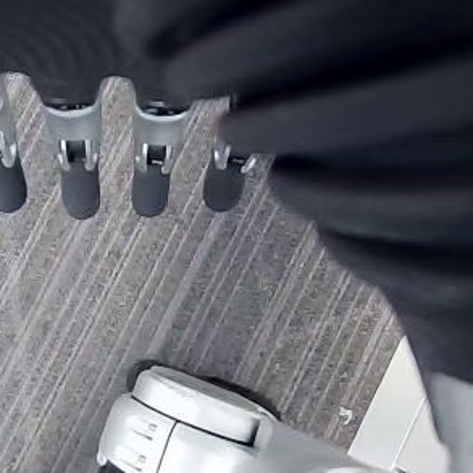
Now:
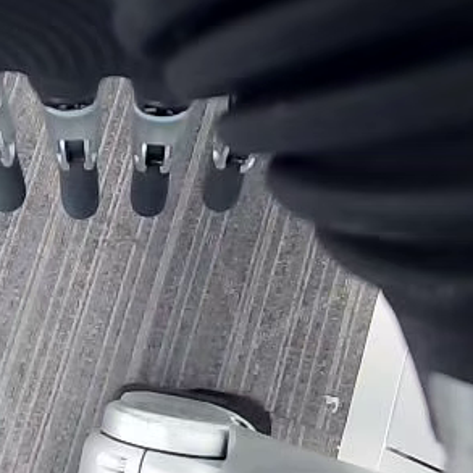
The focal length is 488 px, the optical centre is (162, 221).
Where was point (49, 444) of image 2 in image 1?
[60, 403]
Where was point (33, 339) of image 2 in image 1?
[61, 300]
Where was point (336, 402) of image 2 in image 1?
[349, 415]
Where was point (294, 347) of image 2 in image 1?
[318, 354]
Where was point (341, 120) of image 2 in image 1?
on the gripper
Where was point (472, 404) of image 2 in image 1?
on the gripper
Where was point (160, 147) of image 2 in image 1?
on the gripper
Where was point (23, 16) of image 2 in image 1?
on the gripper
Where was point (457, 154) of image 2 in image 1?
on the gripper
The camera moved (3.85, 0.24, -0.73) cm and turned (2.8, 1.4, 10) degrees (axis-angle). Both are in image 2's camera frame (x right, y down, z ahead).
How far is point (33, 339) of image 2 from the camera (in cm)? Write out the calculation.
In image 1: (61, 300)
Lens distortion: small
Corrected for the turn = (61, 300) rotated by (-2.8, -1.4, -10) degrees = (65, 343)
Parallax in x = 65 - 33 = 32 px
Pixels from centre = 65 - 162 = -97 px
Depth = (focal length * move right - pixels from centre * move ahead) / parallax = (488 * 3.85 - (-97) * (-0.73)) / 32 = (1878.8 - 70.81) / 32 = 1807.99 / 32 = 56.5 cm
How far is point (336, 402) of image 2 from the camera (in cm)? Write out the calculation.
In image 1: (349, 415)
Lens distortion: small
Corrected for the turn = (349, 415) rotated by (-2.8, -1.4, -10) degrees = (372, 406)
Parallax in x = 372 - 336 = 36 px
Pixels from centre = 372 - 162 = 210 px
Depth = (focal length * move right - pixels from centre * move ahead) / parallax = (488 * 3.85 - 210 * (-0.73)) / 36 = (1878.8 - (-153.3)) / 36 = 2032.1 / 36 = 56.4 cm
